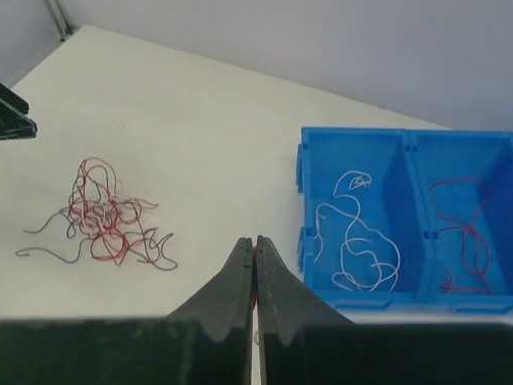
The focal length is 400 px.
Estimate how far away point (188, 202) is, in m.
0.636
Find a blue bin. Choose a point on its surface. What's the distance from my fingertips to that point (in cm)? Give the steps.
Where the fingertips would meet: at (254, 245), depth ~ 14.9 cm
Blue bin: at (349, 166), depth ~ 62.3 cm
Ahead = object depth - fingertip depth = 62.3 - 14.9 = 47.4 cm
Right of the fingertips ~ 14.4 cm
Down from the fingertips ~ -6.7 cm
Distance = sqrt(ahead**2 + right**2 + down**2) = sqrt(47.4**2 + 14.4**2 + (-6.7)**2) = 50.0 cm
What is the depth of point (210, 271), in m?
0.571
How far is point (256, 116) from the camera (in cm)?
73.7
